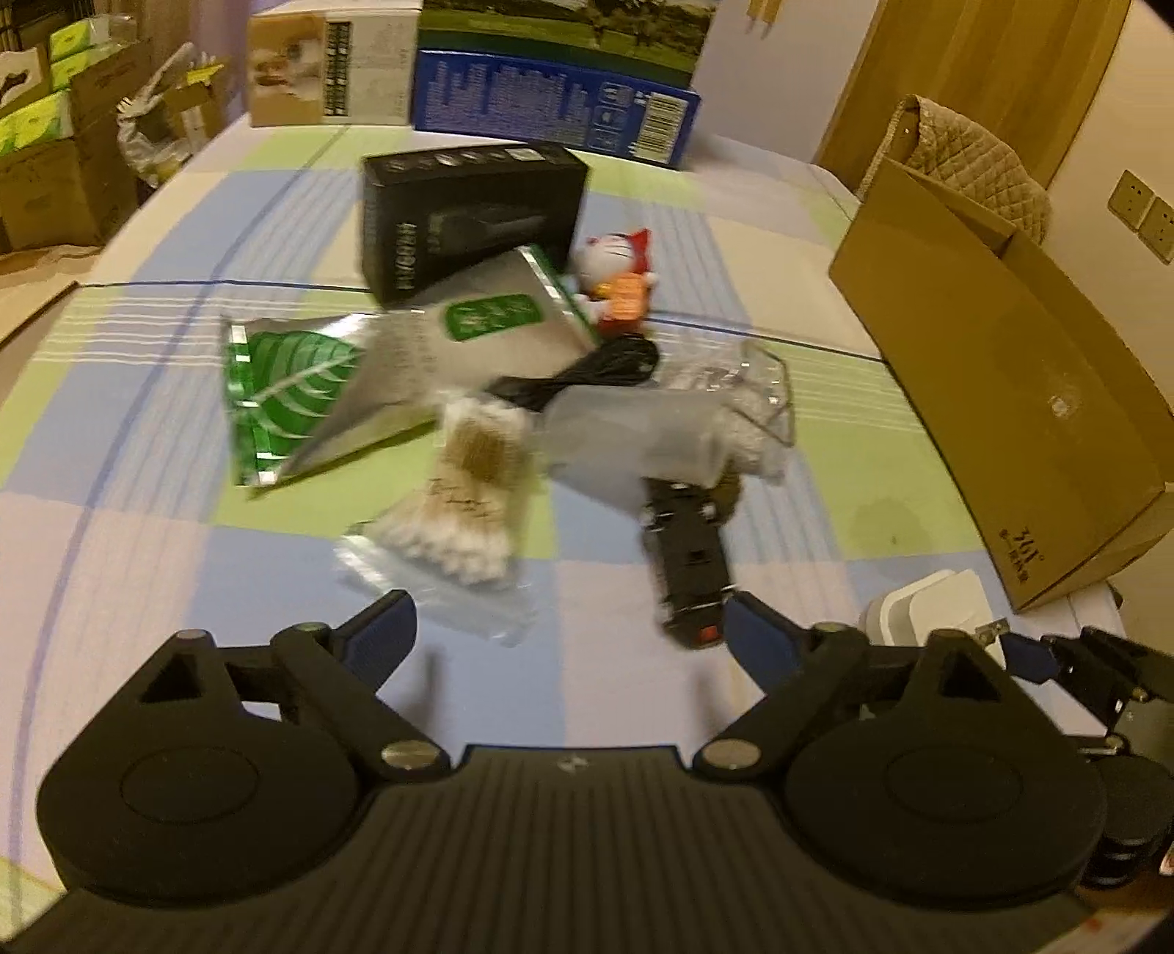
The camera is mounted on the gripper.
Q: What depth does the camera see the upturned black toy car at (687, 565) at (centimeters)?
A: 21.0 cm.
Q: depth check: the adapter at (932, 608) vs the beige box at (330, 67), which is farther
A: The beige box.
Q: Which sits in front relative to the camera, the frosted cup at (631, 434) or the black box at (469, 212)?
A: The frosted cup.
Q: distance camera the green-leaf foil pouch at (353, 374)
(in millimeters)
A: 219 mm.
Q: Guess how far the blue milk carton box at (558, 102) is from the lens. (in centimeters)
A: 45.3 cm.
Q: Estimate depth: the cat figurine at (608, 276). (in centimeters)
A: 30.3 cm.
